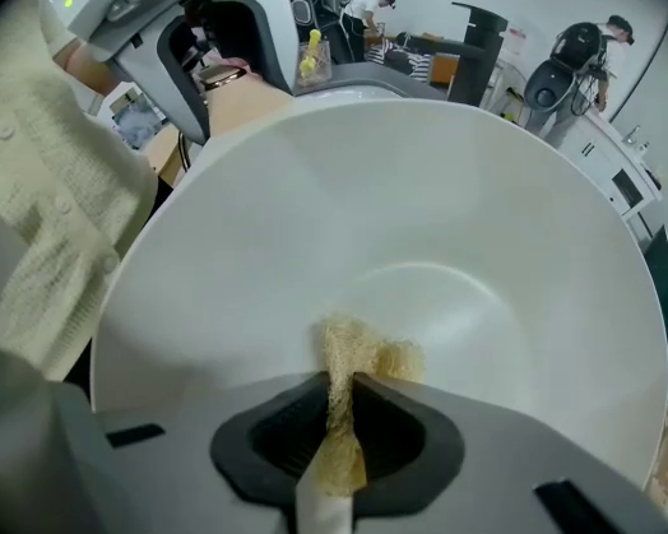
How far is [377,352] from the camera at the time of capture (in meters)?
0.109

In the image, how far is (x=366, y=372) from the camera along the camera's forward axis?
3.91 inches

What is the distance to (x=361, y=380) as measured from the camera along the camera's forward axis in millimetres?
90

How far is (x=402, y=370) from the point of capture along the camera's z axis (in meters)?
0.104

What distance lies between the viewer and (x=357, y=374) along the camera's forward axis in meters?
0.097

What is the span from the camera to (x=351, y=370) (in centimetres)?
10.0

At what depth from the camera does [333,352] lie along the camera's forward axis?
0.104 meters

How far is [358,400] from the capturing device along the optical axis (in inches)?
3.45

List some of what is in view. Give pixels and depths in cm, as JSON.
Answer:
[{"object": "sponge", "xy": [365, 352], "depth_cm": 10.6}]
